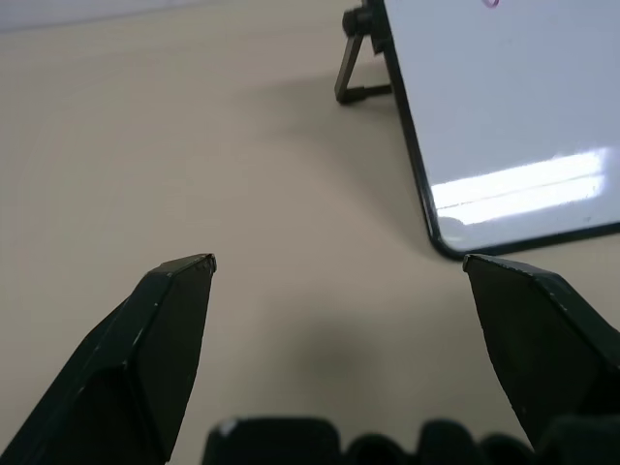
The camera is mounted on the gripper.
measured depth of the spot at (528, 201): 6in
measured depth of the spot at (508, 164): 6in
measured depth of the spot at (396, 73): 7in
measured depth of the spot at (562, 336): 3in
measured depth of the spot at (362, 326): 5in
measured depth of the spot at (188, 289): 3in
